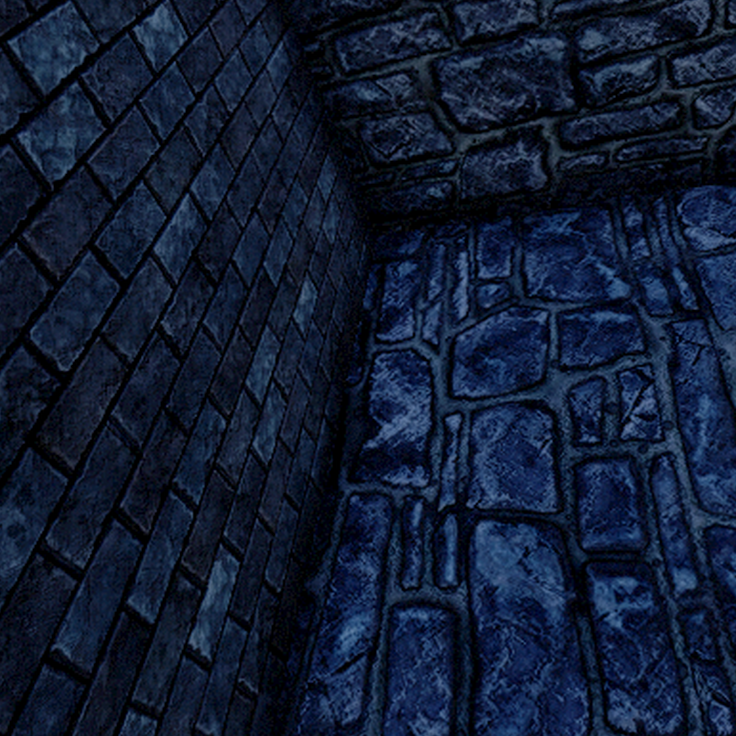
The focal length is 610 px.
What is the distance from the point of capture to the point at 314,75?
3.64 metres

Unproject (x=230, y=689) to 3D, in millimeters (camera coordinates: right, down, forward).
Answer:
(-491, 1128, 2425)

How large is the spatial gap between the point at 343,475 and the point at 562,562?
117 cm

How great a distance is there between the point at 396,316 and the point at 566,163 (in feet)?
4.99

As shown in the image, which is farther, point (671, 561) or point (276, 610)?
point (276, 610)

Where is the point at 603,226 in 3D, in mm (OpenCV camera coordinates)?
(1546, -939, 3884)

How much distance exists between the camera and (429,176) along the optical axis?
411cm

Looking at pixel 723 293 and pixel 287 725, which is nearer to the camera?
pixel 287 725

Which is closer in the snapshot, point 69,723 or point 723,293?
point 69,723

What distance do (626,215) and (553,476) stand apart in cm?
195

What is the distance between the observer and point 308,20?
11.0 ft

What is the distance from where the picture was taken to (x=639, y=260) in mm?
3605

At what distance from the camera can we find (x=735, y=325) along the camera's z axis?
312cm

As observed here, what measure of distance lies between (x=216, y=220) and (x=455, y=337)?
1.72 m

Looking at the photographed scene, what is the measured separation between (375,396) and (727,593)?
1.88 metres

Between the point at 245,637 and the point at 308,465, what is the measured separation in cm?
85

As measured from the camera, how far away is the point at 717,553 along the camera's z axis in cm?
254

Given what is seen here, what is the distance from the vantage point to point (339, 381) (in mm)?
3641

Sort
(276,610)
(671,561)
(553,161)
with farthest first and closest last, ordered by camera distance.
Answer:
(553,161) > (276,610) > (671,561)

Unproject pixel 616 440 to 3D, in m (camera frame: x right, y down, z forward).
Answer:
(1.18, 0.32, 2.96)

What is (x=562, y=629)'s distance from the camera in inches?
101

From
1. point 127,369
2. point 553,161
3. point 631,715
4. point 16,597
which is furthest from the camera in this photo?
point 553,161

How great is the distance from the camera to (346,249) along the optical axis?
155 inches
